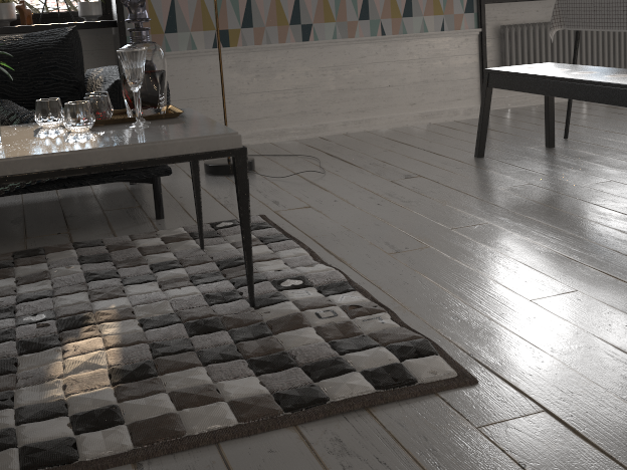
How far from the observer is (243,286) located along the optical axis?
8.80 feet

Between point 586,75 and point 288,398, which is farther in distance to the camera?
point 586,75

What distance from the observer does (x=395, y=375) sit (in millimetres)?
1982

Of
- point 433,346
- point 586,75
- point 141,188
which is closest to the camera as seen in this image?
point 433,346

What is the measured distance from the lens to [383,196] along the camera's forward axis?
3.79 m

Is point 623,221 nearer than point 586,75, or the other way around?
point 623,221

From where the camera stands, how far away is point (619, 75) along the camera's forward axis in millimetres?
3608

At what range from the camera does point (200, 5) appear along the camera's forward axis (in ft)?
16.9

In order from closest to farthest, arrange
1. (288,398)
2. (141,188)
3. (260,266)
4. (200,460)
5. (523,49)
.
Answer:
(200,460) < (288,398) < (260,266) < (141,188) < (523,49)

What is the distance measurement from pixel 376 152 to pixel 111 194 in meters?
1.44

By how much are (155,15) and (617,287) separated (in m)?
3.46

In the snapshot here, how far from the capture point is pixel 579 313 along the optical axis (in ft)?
7.56

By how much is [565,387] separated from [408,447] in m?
0.40

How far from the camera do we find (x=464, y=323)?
2.31 metres

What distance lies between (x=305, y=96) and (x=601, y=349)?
366 centimetres

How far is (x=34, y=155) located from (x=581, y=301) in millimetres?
1464

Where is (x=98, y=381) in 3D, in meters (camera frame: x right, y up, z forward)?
(-0.48, -0.33, 2.10)

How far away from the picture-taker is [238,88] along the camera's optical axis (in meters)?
5.33

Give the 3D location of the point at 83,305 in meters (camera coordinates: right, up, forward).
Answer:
(-0.65, -0.20, 2.63)

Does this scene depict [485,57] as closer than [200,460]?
No

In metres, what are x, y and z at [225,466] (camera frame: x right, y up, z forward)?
(-0.16, -0.43, 1.72)

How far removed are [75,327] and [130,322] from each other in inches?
5.6

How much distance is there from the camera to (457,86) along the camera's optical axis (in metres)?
5.78
